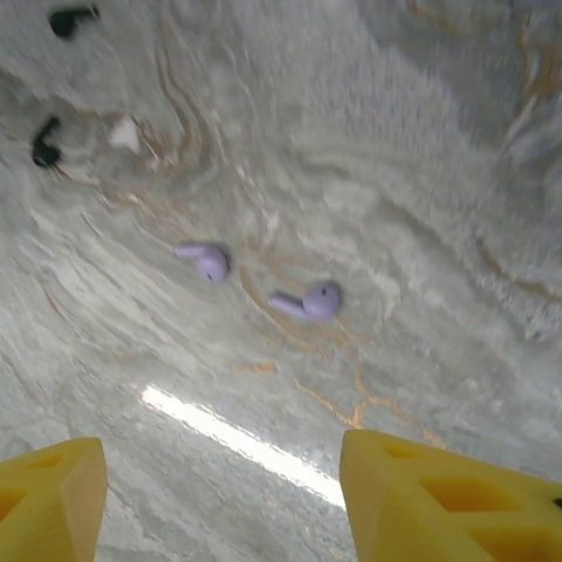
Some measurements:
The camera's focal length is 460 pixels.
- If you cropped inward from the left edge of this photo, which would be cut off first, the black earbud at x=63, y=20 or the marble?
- the black earbud
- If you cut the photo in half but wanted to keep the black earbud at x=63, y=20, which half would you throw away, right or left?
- right
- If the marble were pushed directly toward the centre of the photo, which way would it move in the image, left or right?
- left
